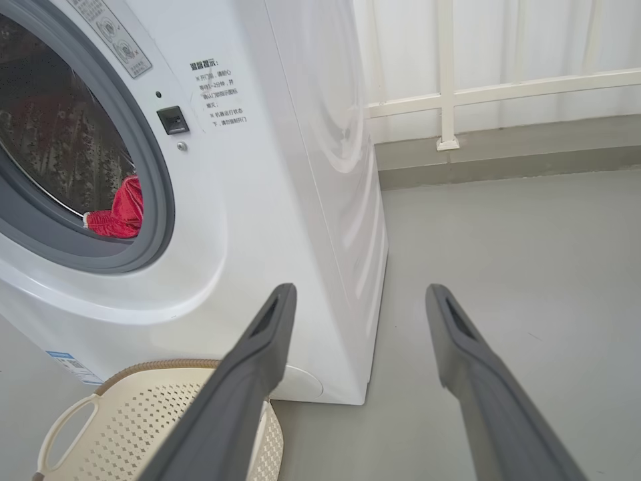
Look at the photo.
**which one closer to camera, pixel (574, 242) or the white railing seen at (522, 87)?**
pixel (574, 242)

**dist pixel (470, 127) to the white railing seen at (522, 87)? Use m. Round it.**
about 0.22m

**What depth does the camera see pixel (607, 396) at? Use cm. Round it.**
about 41cm

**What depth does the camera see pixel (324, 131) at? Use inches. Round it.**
about 14in

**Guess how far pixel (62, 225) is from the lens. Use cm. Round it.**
about 47cm

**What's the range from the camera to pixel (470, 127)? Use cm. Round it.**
about 108cm

